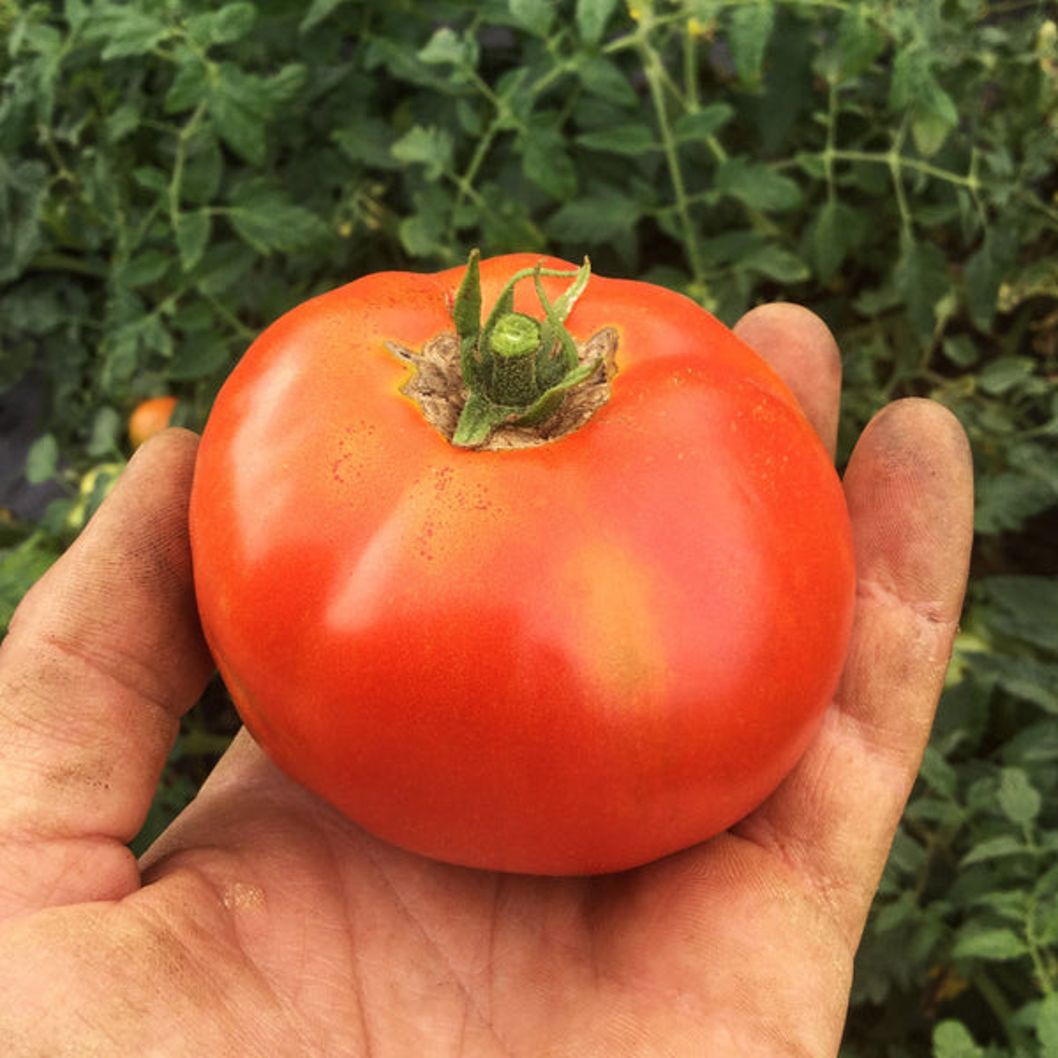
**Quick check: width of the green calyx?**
Roughly 2.6 centimetres

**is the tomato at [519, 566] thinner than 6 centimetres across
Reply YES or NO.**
NO

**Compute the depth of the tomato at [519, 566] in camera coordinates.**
Roughly 24.7 centimetres

